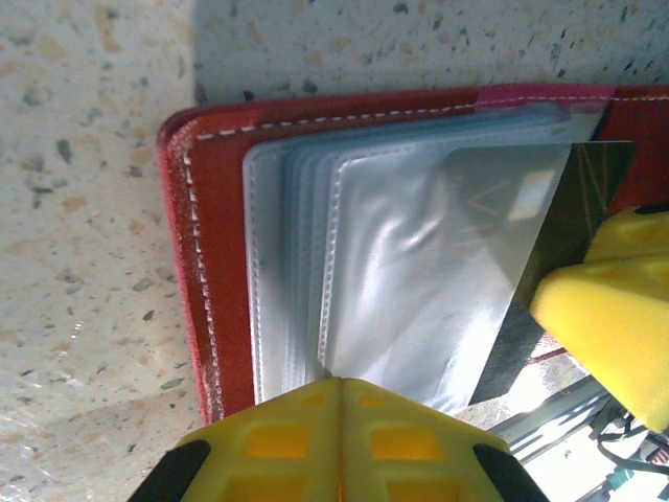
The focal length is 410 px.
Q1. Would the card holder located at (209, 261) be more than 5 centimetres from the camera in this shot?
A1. yep

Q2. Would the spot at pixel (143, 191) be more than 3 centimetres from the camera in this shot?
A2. yep

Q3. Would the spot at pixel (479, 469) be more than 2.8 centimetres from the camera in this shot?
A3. yep

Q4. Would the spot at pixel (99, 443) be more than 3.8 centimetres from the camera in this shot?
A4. yep

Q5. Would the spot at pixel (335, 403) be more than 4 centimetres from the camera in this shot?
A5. yep

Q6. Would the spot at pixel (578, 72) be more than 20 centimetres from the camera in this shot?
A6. nope

